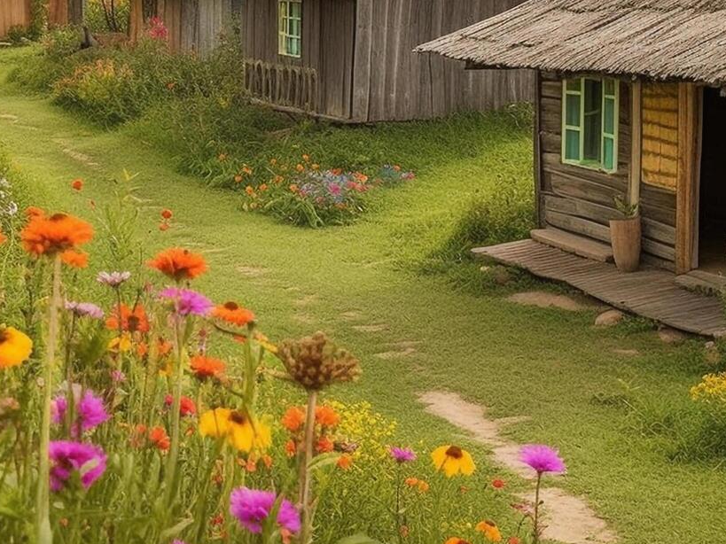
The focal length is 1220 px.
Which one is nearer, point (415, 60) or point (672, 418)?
point (672, 418)

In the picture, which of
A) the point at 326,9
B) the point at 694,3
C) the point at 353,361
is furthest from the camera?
the point at 326,9

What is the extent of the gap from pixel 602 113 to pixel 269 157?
5995 millimetres

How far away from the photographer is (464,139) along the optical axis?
57.1 ft

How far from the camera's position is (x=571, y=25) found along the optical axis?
11907 mm

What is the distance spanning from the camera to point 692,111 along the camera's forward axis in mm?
10559

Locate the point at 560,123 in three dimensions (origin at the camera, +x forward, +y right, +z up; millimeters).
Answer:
(12461, 1984, 1501)

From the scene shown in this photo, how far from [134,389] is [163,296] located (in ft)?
1.42

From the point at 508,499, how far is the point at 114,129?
1421cm

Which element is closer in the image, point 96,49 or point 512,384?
point 512,384

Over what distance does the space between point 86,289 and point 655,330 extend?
16.1ft

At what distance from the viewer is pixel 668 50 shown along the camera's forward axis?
32.7 feet

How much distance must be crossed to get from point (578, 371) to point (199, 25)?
15.5 m

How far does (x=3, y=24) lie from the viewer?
32.3 metres

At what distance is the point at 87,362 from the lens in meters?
2.45

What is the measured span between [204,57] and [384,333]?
12780 millimetres

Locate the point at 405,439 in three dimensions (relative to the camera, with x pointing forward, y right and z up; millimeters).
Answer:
(7624, 256, -1031)

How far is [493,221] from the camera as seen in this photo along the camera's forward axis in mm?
12941

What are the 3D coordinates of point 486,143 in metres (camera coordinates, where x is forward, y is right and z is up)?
(17.34, 1.73, 1.81)

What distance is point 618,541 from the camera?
6.48 meters

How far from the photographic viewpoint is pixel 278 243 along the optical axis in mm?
13233

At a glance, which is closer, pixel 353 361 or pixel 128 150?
pixel 353 361

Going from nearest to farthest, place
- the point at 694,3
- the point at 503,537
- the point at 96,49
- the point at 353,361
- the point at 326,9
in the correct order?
1. the point at 353,361
2. the point at 503,537
3. the point at 694,3
4. the point at 326,9
5. the point at 96,49
